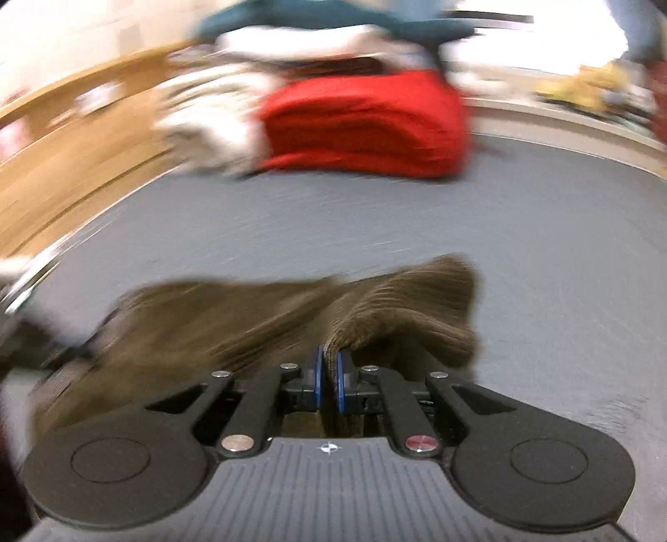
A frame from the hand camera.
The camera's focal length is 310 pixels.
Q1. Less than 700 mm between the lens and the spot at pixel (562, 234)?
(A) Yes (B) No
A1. A

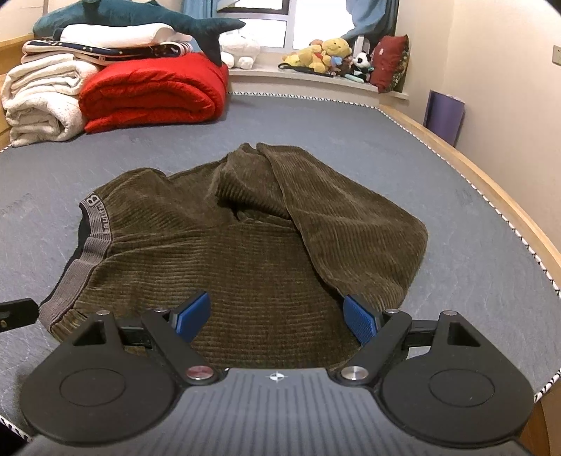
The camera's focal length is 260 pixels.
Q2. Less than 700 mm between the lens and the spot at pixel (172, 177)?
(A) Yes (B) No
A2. A

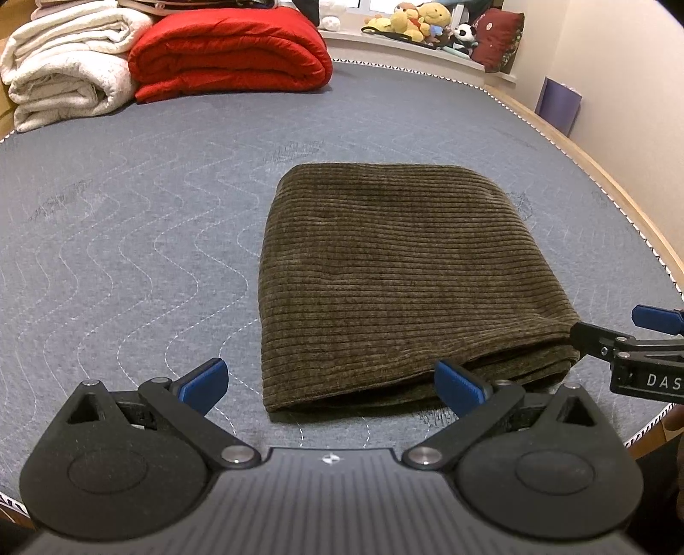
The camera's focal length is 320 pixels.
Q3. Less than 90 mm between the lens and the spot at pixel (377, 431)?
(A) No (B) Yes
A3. A

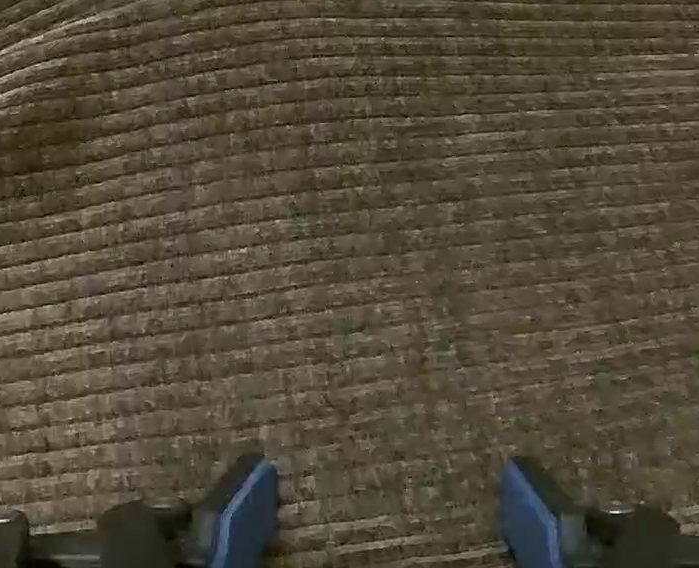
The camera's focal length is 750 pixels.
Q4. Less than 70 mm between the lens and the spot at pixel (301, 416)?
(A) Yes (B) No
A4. B

